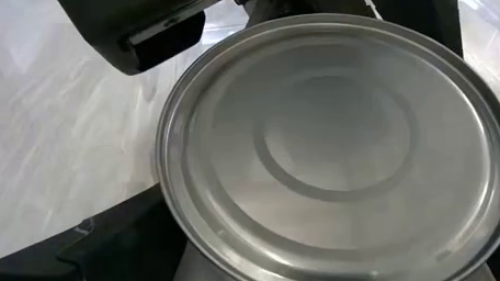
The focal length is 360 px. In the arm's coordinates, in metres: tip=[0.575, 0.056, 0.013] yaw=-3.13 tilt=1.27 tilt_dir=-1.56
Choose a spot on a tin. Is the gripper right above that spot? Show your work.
Tin: at (338, 156)
Where the gripper would land: (338, 193)
Gap right in the image ≈ -0.002 m
Gap up in the image ≈ -0.008 m, ignoring height (the point only appears above the landing spot because of the viewpoint)
Image right, in the arm's axes = (cos(yaw), sin(yaw)) = (cos(-3.13), sin(-3.13)) = (-1.000, -0.012)
Image up, in the arm's axes = (-sin(yaw), cos(yaw)) = (0.012, -1.000)
Move = gap right · image right + gap up · image up = -0.002 · (-1.000, -0.012) + (-0.008) · (0.012, -1.000) = (0.002, 0.008) m
Target = tip + move = (0.575, 0.056) + (0.002, 0.008) = (0.577, 0.064) m
Length of the move = √(0.002² + 0.008²) = 0.008 m
Lined up (within 0.02 m)? 0.008 < 0.02, so yes
